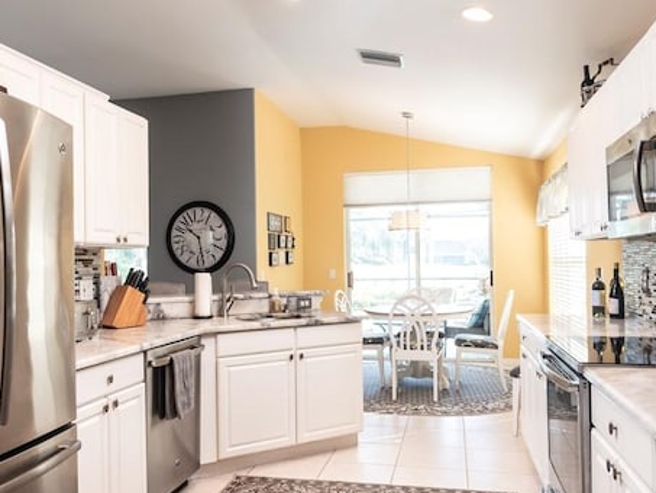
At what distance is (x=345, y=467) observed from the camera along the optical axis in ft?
11.1

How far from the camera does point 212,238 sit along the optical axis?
5.54m

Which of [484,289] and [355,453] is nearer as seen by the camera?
[355,453]

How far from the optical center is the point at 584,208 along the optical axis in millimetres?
3346

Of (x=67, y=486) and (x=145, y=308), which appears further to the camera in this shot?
(x=145, y=308)

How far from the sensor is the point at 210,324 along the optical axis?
346cm

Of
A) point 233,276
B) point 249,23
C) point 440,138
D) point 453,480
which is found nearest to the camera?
point 453,480

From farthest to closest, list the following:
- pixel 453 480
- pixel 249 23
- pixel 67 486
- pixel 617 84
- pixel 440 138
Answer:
pixel 440 138
pixel 249 23
pixel 453 480
pixel 617 84
pixel 67 486

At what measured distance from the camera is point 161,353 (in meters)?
2.74

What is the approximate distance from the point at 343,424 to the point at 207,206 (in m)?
2.79

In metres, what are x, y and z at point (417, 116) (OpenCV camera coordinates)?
(0.94, -1.36, 5.94)

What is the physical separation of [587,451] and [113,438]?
1.86m

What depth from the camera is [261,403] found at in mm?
3356

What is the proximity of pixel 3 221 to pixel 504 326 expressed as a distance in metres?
4.96

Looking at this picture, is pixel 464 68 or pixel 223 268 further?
pixel 223 268

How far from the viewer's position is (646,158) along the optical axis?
2011 millimetres

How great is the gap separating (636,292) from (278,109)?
13.7ft

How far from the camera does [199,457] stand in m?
3.13

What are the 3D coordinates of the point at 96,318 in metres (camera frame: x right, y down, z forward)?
(-1.24, 0.38, 2.89)

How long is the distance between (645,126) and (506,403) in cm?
338

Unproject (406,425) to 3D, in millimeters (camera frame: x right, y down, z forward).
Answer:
(598, 1379, 4281)

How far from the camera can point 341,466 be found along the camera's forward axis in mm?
3417

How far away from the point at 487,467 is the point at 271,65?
140 inches
